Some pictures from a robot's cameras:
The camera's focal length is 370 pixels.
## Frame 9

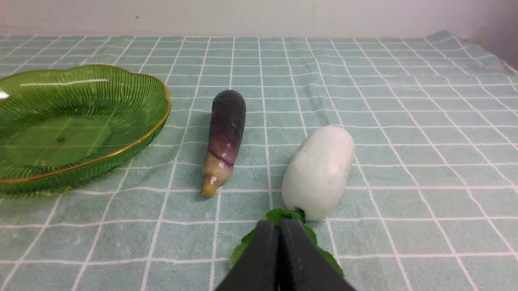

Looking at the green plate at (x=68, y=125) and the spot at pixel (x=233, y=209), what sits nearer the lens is the spot at pixel (x=233, y=209).
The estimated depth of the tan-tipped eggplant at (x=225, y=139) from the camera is 37.0 centimeters.
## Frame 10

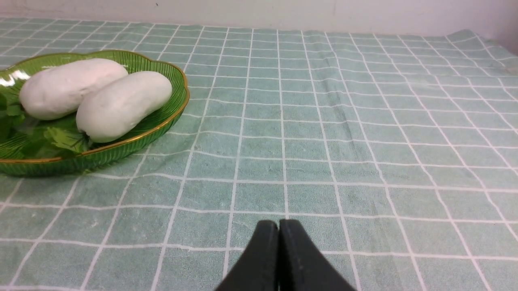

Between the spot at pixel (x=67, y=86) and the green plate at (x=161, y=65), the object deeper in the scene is the green plate at (x=161, y=65).
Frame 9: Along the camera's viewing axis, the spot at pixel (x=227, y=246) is 29.5 centimeters out.
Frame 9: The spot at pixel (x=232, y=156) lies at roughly 36.4 centimeters from the camera.
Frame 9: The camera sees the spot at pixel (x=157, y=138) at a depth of 42.5 centimeters.
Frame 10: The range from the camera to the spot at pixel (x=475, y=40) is 69.5 centimeters.
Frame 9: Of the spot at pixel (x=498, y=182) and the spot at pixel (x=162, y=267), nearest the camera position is the spot at pixel (x=162, y=267).
